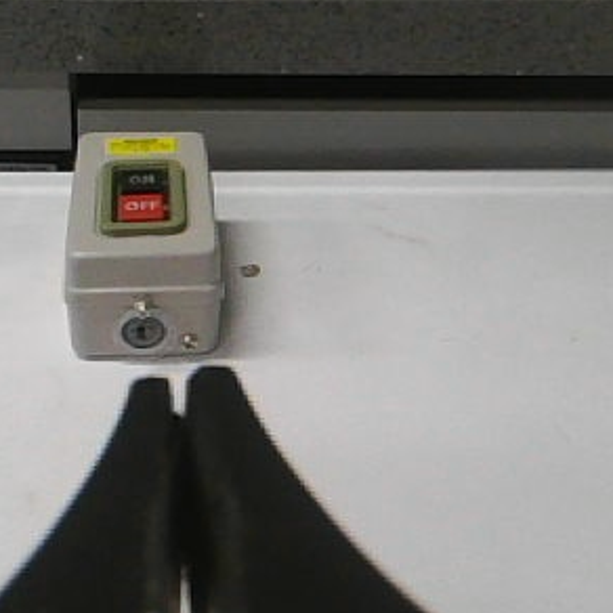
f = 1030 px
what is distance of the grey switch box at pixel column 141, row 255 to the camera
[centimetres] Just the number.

37.4

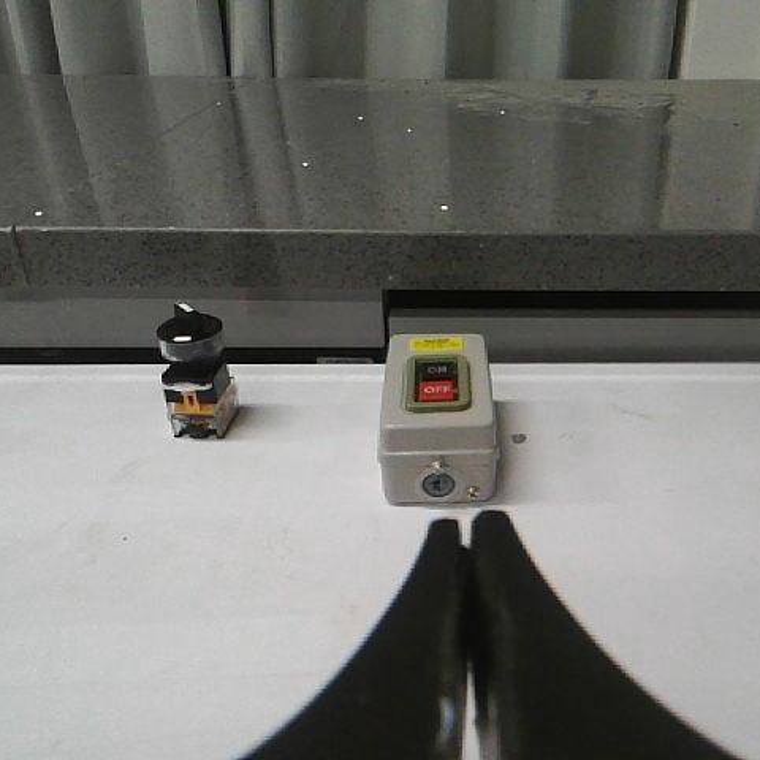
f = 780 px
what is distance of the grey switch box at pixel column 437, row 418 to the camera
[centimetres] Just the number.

38.0

